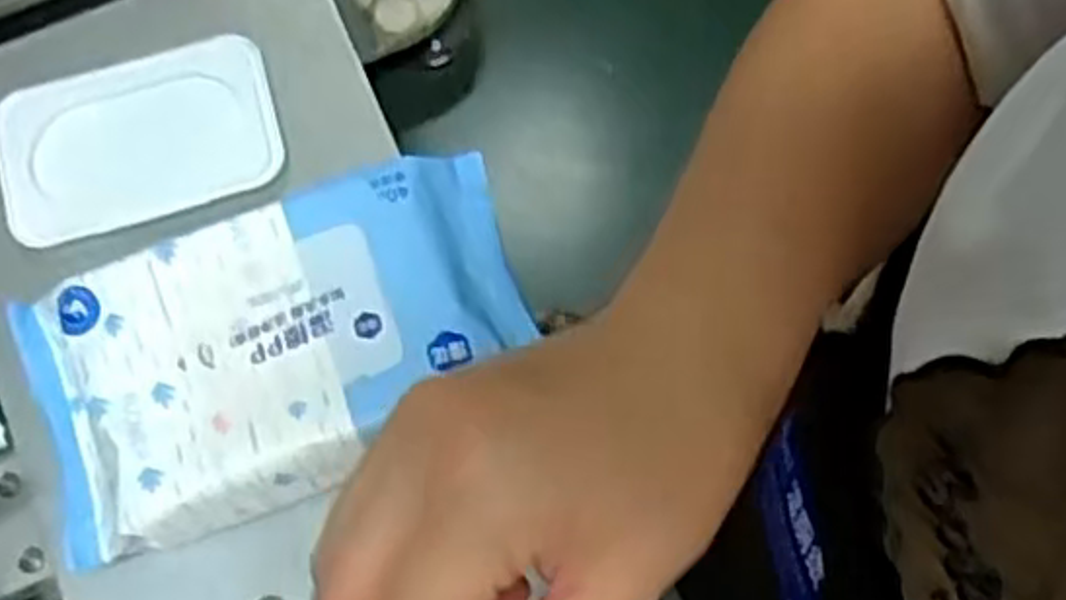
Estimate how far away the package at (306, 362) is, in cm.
43.7
